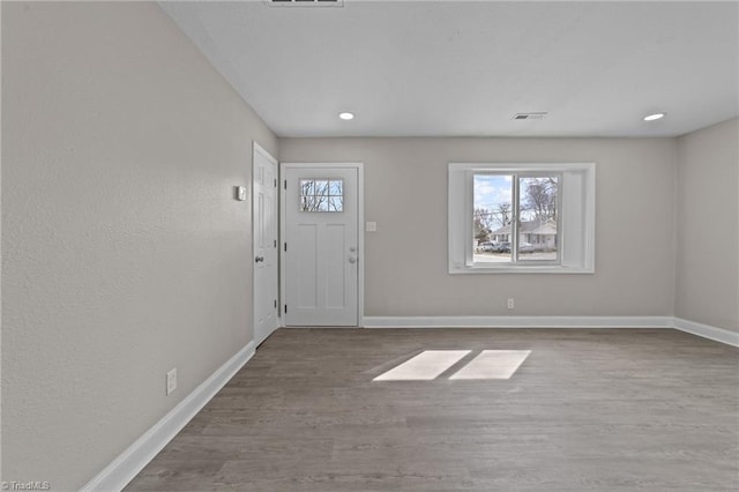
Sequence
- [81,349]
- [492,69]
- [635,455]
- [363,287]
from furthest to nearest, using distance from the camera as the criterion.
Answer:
[363,287] → [492,69] → [635,455] → [81,349]

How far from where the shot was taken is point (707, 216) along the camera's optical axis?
3.83m

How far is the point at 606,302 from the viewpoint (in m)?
4.26

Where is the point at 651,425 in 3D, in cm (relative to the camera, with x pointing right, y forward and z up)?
(172, 204, -109)

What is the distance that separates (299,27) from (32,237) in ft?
5.50

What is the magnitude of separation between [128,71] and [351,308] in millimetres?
3239

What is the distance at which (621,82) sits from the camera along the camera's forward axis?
2684 millimetres

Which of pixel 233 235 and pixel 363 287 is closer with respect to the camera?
pixel 233 235

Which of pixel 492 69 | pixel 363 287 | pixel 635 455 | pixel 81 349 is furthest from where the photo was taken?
pixel 363 287

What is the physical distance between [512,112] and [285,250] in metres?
2.97

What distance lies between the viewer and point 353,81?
104 inches

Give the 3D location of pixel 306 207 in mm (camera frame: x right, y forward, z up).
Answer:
(-797, 4242, 490)

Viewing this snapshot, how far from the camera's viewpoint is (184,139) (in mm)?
2053

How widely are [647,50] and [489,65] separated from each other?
100 cm

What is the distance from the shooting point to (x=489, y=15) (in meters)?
1.87

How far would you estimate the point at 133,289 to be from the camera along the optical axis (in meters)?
1.62

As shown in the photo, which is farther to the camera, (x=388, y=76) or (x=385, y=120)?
(x=385, y=120)

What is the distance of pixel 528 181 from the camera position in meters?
4.40

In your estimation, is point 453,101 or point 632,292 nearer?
point 453,101

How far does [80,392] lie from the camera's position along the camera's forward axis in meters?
1.32

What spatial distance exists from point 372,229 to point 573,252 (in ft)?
8.67

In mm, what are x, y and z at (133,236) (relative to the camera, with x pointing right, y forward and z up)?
(-1145, 1625, 48)

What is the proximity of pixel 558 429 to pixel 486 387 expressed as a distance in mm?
595
